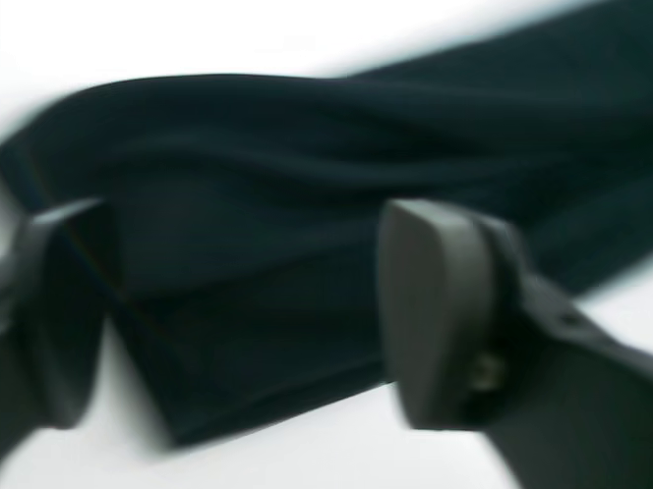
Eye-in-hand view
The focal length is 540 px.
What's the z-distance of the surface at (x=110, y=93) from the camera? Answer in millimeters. About 231 millimetres.
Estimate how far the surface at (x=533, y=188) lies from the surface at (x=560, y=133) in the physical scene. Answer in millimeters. About 31 millimetres.
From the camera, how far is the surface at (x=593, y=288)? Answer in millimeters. About 269 millimetres.
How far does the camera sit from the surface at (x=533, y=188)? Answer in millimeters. About 262 millimetres.
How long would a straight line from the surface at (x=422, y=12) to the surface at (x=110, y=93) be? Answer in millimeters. About 151 millimetres.
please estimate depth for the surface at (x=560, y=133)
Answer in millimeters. About 270 millimetres.
